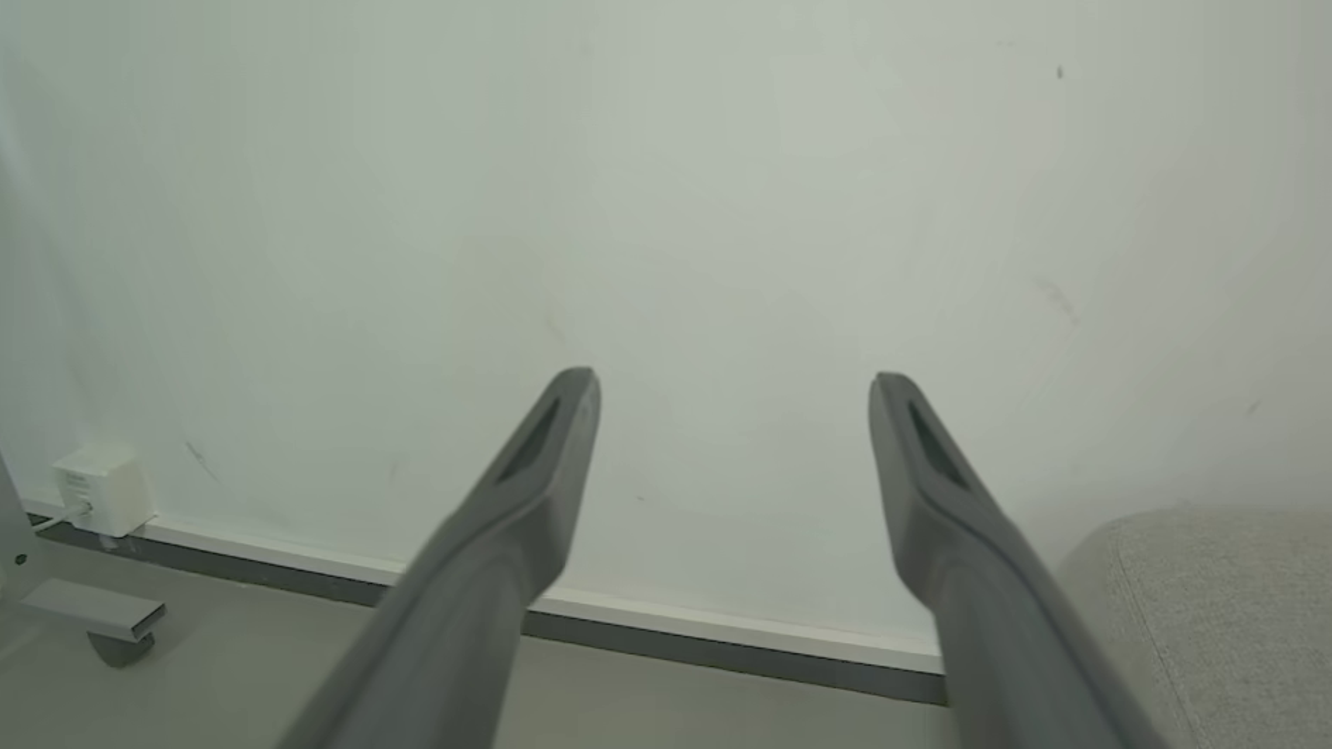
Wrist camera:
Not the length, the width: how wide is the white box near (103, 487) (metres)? 0.099 m
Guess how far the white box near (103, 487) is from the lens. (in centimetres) 77.4 cm
